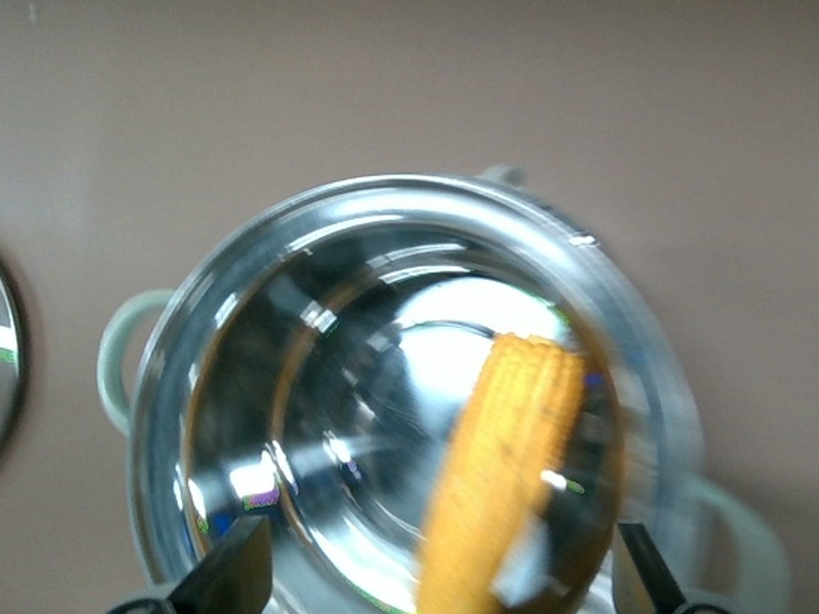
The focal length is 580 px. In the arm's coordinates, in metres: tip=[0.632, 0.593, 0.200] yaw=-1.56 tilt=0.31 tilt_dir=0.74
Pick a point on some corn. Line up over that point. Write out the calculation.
Corn: at (514, 429)
Spot straight below the gripper: (511, 475)
Error right in the image ≈ 0.001 m
Error up in the image ≈ 0.021 m
Image right, in the arm's axes = (cos(yaw), sin(yaw)) = (cos(-1.56), sin(-1.56)) = (0.011, -1.000)
Image up, in the arm's axes = (-sin(yaw), cos(yaw)) = (1.000, 0.011)
Move = error right · image right + error up · image up = 0.001 · (0.011, -1.000) + 0.021 · (1.000, 0.011) = (0.021, -0.001) m
New position = tip + move = (0.632, 0.593) + (0.021, -0.001) = (0.653, 0.592) m
Length of the move = √(0.021² + (-0.001)²) = 0.021 m
Lined up before the move (within 0.02 m)? 0.021 ≥ 0.02, so no
